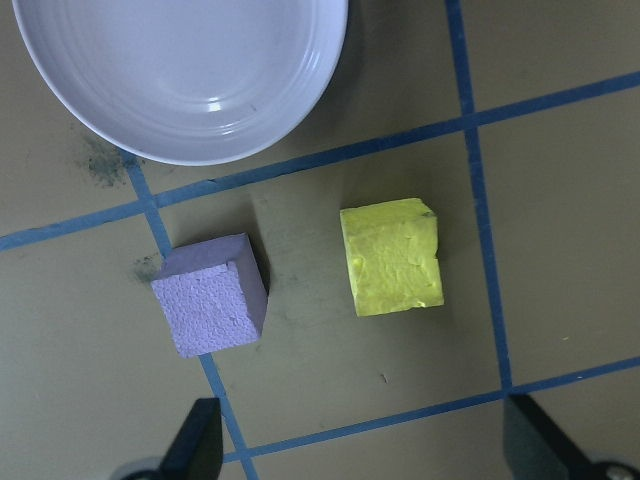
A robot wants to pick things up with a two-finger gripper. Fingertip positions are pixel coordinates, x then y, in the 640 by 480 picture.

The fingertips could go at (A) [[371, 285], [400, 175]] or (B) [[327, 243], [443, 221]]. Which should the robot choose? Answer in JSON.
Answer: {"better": "B", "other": "finger_hits_object"}

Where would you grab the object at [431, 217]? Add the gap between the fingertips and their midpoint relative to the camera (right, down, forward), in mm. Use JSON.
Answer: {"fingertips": [[331, 261], [441, 244]], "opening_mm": 79, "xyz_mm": [43, 11, 327]}

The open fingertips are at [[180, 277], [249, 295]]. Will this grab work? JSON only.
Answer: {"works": false, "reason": "too_narrow"}

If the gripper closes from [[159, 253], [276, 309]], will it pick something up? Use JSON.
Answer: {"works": true}

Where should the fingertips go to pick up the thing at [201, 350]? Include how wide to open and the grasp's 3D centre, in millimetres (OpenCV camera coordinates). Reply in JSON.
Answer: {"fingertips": [[156, 259], [269, 321]], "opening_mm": 90, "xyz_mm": [-78, 38, 326]}

